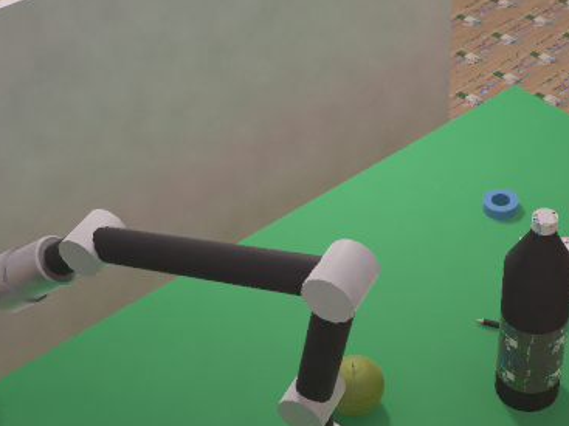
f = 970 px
The camera is separated from the surface at (x=312, y=95) by 5.9 feet.
From the lens, the bottle at pixel (x=534, y=316) is about 3.8 feet away.
The camera is separated from the surface at (x=121, y=372) by 4.6 feet.
